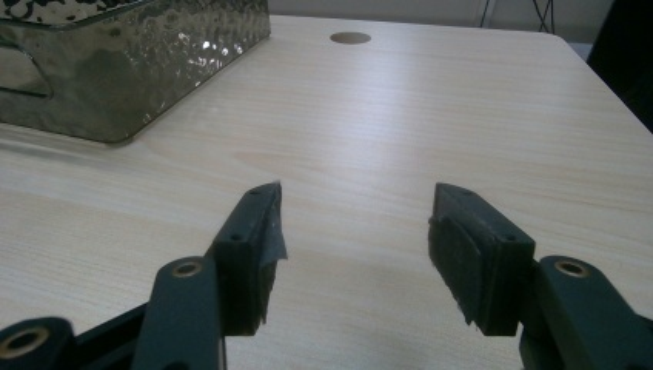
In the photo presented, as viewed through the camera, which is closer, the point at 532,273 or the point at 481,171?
the point at 532,273

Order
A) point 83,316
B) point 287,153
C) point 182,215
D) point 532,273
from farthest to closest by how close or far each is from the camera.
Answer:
point 287,153 > point 182,215 > point 83,316 > point 532,273

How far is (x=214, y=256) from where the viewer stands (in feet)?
0.222

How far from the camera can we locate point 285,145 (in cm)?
27.6

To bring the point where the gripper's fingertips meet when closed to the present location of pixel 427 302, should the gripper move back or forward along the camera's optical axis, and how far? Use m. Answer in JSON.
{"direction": "forward", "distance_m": 0.053}

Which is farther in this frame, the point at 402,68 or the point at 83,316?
the point at 402,68

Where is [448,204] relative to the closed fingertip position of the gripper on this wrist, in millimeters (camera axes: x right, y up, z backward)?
(25, 1, 21)

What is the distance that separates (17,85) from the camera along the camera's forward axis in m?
0.267

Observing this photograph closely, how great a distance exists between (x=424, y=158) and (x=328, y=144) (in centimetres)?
7.7

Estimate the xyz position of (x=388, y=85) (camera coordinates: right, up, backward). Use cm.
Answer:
(6.8, 10.7, -36.0)

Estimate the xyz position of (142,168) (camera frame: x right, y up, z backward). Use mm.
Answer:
(-141, 12, -256)

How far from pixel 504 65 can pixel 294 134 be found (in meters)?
0.282

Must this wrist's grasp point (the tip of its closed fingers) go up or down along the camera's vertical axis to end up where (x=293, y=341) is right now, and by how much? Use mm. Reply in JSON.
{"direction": "down", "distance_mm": 65}

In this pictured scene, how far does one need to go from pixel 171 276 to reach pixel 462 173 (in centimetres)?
22.6

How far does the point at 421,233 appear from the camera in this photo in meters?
0.201

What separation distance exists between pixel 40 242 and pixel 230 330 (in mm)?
199

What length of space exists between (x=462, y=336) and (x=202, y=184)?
0.619 ft

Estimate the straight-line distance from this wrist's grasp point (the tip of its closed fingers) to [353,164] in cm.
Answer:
14.5

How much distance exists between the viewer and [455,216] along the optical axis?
0.088 metres

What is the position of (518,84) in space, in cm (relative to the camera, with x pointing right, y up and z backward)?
(20.7, 10.8, -35.9)

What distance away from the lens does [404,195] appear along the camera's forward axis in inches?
8.97

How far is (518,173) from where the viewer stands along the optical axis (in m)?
0.244

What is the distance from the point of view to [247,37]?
0.439 m

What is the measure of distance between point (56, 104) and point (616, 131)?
465mm

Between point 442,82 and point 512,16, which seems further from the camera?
point 512,16

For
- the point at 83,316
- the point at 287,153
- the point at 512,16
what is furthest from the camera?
the point at 512,16

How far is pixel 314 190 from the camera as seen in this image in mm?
233
